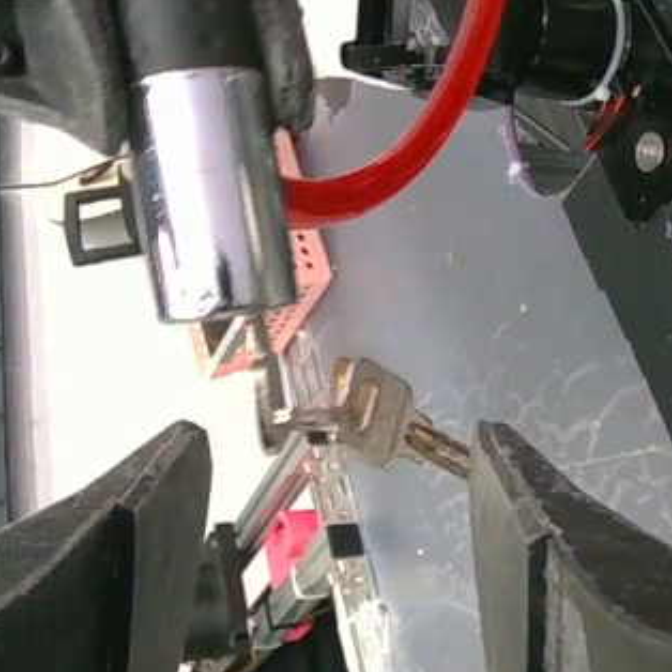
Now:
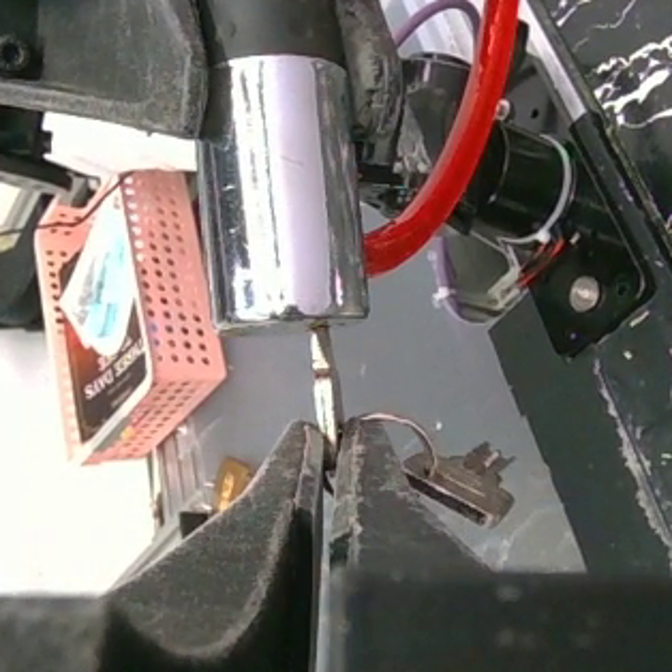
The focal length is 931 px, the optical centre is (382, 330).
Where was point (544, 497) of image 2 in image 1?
[628, 374]
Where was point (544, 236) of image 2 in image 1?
[603, 93]
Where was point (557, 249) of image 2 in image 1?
[619, 105]
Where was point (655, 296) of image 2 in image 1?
out of view
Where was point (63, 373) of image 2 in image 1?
hidden
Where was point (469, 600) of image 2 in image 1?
on the gripper
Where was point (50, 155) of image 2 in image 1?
hidden
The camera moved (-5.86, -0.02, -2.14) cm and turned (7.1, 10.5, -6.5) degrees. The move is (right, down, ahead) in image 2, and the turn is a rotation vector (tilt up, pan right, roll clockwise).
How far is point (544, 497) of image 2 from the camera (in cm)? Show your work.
In image 1: (628, 374)
Lens distortion: small
Corrected for the turn = (628, 374) rotated by (-7.1, -10.5, 6.5) degrees = (442, 506)
Parallax in x = 442 - 544 = -102 px
Pixels from centre = 442 - 382 = 60 px
Depth = (focal length · move right - pixels from centre · move ahead) / parallax = (931 · (-5.86) - 60 · (-2.14)) / (-102) = (-5455.66 - (-128.4)) / (-102) = -5327.26 / (-102) = 52.2 cm
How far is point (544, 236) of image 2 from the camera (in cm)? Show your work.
In image 1: (603, 93)
Lens distortion: small
Corrected for the turn = (603, 93) rotated by (-7.1, -10.5, 6.5) degrees = (443, 233)
Parallax in x = 443 - 544 = -101 px
Pixels from centre = 443 - 382 = 61 px
Depth = (focal length · move right - pixels from centre · move ahead) / parallax = (931 · (-5.86) - 61 · (-2.14)) / (-101) = (-5455.66 - (-130.54)) / (-101) = -5325.12 / (-101) = 52.7 cm
